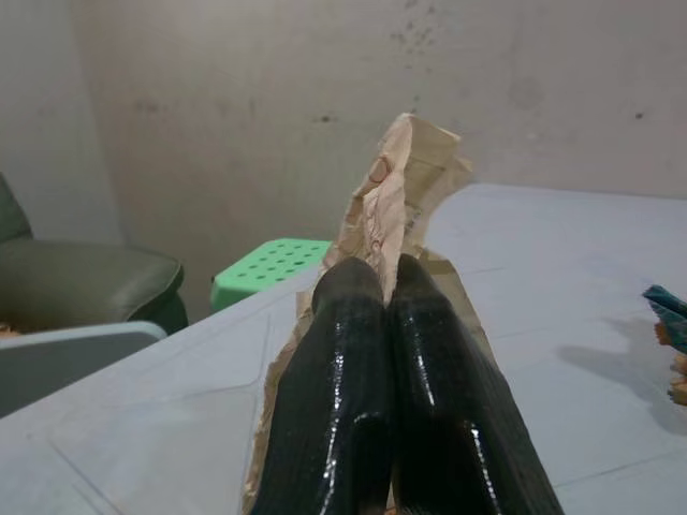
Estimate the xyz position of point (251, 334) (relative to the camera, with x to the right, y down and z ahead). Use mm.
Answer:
(-70, 61, 324)

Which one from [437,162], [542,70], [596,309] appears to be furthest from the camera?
[542,70]

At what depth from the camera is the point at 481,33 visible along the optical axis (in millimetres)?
790

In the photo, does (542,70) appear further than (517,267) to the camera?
Yes

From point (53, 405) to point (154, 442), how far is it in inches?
2.93

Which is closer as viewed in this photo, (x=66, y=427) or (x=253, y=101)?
(x=66, y=427)

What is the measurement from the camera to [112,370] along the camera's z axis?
0.28 m

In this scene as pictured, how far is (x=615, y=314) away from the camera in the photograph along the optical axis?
1.085ft

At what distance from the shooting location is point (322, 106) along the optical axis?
35.98 inches

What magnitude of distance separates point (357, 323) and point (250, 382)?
0.735ft

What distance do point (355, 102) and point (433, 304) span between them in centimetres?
86.3

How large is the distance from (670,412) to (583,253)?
245mm

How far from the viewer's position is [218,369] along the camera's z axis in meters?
0.28

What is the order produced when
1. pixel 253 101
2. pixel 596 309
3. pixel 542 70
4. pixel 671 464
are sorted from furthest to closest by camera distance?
pixel 253 101, pixel 542 70, pixel 596 309, pixel 671 464

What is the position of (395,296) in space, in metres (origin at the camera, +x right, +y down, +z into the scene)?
(0.009, 0.008, 0.077)

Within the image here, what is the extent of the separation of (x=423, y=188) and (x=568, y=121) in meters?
0.82

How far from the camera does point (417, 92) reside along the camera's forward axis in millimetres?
829

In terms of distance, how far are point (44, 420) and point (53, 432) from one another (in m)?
0.01

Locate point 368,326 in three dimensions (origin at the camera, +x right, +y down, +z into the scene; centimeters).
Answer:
(0.3, 1.1, 6.5)

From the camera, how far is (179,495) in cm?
19.4

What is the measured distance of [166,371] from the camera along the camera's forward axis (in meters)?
0.28

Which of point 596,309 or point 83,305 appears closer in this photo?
point 596,309

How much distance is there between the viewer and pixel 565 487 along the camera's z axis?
0.19 meters
